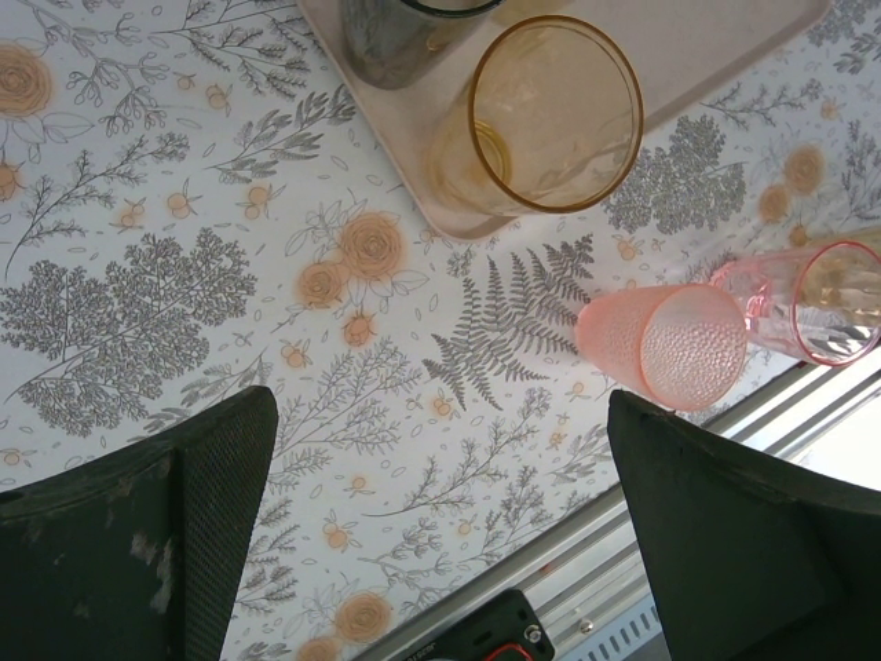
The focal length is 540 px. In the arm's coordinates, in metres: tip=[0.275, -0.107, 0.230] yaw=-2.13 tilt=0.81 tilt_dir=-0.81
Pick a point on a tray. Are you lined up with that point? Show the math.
Tray: at (686, 47)
Spot straight below the gripper: (361, 331)
Error right in the image: about 0.243 m
Error up in the image: about 0.207 m
Image right, in the arm's axes = (cos(yaw), sin(yaw)) = (cos(-2.13), sin(-2.13)) = (-0.531, -0.848)
Image up, in the arm's axes = (-sin(yaw), cos(yaw)) = (0.848, -0.531)
Move = error right * image right + error up * image up = 0.243 * (-0.531, -0.848) + 0.207 * (0.848, -0.531) = (0.047, -0.316) m
Target = tip + move = (0.275, -0.107) + (0.047, -0.316) = (0.322, -0.423) m
Length of the move = sqrt(0.047^2 + (-0.316)^2) = 0.319 m
Lined up (within 0.02 m)? 0.319 >= 0.02, so no
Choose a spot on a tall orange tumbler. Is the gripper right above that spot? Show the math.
Tall orange tumbler: at (671, 343)
Spot straight below the gripper: (361, 331)
Error right in the image: about 0.174 m
Error up in the image: about -0.004 m
Image right, in the arm's axes = (cos(yaw), sin(yaw)) = (cos(-2.13), sin(-2.13)) = (-0.531, -0.848)
Image up, in the arm's axes = (-sin(yaw), cos(yaw)) = (0.848, -0.531)
Move = error right * image right + error up * image up = 0.174 * (-0.531, -0.848) + (-0.004) * (0.848, -0.531) = (-0.096, -0.145) m
Target = tip + move = (0.275, -0.107) + (-0.096, -0.145) = (0.179, -0.252) m
Length of the move = sqrt((-0.096)^2 + (-0.145)^2) = 0.174 m
Lined up (within 0.02 m)? 0.174 >= 0.02, so no
